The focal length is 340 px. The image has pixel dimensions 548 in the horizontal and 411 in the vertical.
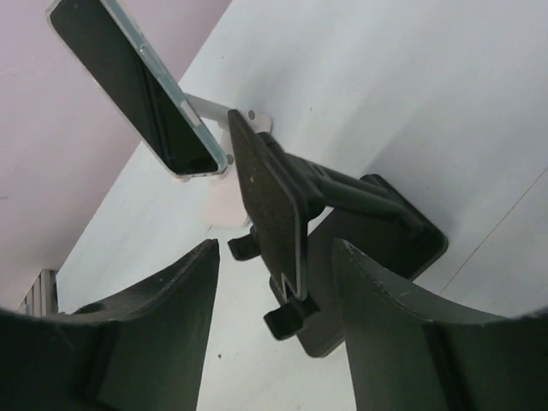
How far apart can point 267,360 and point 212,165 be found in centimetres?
15.2

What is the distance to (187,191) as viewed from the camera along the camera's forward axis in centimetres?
37.3

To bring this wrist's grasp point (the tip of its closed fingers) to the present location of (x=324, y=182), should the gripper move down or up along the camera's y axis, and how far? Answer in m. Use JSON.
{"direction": "up", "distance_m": 0.028}

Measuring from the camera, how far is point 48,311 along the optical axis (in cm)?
54.2

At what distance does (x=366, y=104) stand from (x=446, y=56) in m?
0.060

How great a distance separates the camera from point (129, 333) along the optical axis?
0.063m

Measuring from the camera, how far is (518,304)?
0.161 metres

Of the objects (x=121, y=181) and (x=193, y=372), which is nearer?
(x=193, y=372)

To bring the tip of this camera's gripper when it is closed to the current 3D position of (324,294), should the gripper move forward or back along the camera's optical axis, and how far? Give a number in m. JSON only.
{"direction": "forward", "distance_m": 0.072}

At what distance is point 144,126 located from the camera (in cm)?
27.1

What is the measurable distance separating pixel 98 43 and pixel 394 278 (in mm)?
238

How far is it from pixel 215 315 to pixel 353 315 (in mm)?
203

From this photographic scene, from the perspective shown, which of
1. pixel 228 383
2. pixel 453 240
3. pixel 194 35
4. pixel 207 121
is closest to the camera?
pixel 453 240

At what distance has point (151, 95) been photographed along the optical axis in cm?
23.5

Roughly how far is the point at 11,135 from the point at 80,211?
0.517ft

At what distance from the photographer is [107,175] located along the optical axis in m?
0.551

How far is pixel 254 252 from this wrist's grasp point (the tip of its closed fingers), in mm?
52

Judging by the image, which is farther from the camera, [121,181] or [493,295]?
[121,181]

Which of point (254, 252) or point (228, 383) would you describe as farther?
point (228, 383)

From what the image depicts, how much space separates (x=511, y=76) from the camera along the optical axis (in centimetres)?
19.3

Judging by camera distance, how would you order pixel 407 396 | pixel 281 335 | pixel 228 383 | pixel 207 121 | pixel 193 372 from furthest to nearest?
pixel 207 121
pixel 228 383
pixel 281 335
pixel 193 372
pixel 407 396

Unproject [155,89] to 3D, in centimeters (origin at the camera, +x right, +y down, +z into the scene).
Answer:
(-8.4, -8.1, 22.7)

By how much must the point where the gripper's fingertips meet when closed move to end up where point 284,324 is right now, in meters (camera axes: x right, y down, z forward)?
(0.005, 0.041, 0.017)

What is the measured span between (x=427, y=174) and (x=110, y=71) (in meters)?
0.231

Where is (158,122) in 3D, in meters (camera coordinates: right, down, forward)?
(-0.092, -0.066, 0.257)

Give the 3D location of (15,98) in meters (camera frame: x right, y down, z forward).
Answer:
(-0.342, -0.143, 0.432)

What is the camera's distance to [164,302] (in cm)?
8.1
